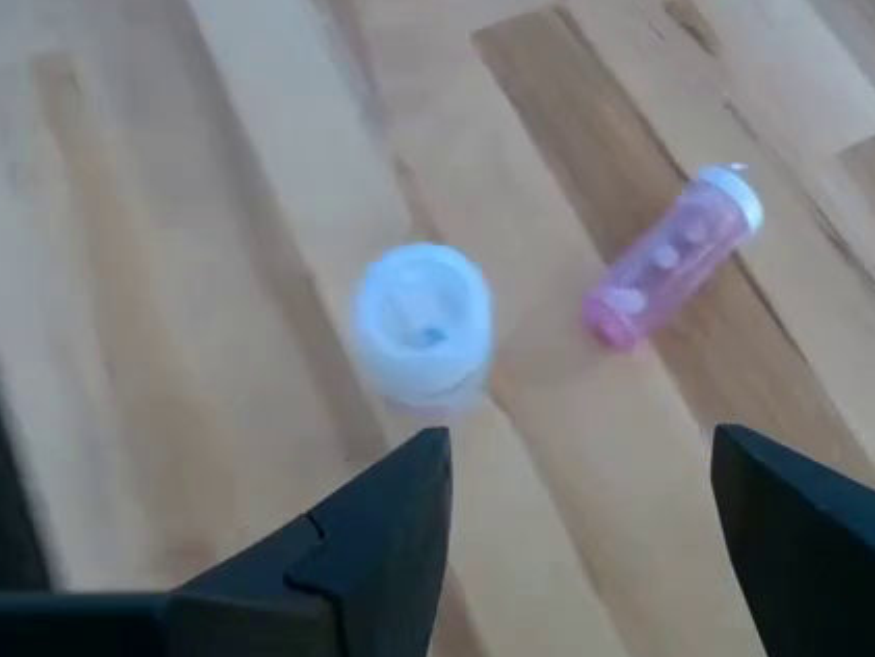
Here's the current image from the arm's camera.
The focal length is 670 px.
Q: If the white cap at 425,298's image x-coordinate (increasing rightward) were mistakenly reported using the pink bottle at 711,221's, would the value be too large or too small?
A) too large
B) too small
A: A
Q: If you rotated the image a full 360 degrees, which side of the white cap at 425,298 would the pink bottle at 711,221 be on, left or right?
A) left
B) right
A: B
